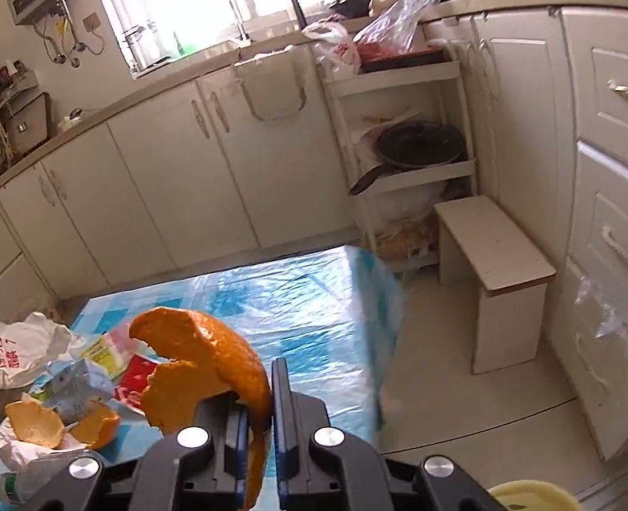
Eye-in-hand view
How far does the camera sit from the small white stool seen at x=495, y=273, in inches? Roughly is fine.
25 in
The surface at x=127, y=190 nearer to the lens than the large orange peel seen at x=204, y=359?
nope
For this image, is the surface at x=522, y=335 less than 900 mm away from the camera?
yep
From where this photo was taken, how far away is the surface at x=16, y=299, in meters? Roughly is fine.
1.13 m
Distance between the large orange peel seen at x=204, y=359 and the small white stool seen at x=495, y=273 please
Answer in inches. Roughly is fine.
26 in
